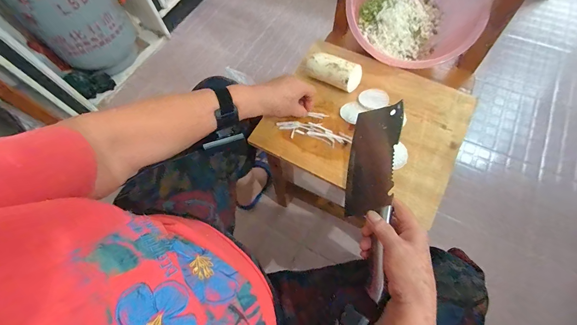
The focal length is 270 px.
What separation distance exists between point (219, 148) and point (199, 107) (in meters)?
0.140

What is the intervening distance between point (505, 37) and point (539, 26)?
17.6 cm

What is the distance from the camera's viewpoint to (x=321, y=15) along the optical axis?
1.258 metres

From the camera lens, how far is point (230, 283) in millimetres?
309

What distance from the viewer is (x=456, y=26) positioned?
1.822ft

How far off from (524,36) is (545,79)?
0.226 meters

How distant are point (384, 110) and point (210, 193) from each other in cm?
34.0

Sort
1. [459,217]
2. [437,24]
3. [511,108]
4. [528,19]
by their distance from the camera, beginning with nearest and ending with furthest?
[437,24] → [459,217] → [511,108] → [528,19]

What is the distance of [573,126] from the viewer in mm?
1036

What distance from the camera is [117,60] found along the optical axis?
1.137 meters

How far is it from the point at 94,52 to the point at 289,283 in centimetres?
118.8

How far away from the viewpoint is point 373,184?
40.9 centimetres

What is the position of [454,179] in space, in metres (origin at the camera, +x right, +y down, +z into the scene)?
(0.580, 0.060, 0.930)

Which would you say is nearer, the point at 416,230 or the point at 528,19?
the point at 416,230

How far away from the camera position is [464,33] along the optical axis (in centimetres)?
53.0

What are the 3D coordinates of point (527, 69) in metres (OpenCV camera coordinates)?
(1.007, -0.390, 1.118)

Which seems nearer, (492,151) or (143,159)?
(143,159)

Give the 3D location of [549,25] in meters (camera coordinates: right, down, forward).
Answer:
(1.160, -0.611, 1.183)

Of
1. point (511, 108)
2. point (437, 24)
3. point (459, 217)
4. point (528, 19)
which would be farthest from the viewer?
point (528, 19)

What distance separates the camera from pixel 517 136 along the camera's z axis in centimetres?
97.2

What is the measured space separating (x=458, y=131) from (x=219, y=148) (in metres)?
0.446

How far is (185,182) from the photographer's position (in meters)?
0.473

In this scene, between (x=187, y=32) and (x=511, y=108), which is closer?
(x=511, y=108)
